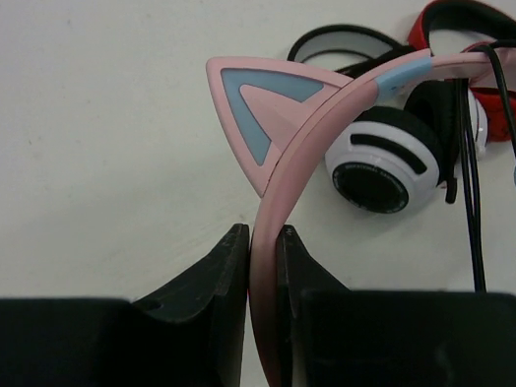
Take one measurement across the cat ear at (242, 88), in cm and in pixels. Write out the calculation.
Real span ≈ 3.9 cm
Endpoints: (208, 62), (296, 130)
Apparent span = √((296 − 208)² + (130 − 62)²) = 111 px
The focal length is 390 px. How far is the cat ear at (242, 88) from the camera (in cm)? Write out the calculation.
Depth = focal length × real span ÷ apparent span = 390 × 3.9 ÷ 111 = 13.7 cm
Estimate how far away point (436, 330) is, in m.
0.033
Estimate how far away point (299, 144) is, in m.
0.129
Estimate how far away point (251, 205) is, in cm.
34.3
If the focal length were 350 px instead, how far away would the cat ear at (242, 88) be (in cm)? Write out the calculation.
Depth = focal length × real span ÷ apparent span = 350 × 3.9 ÷ 111 = 12.3 cm
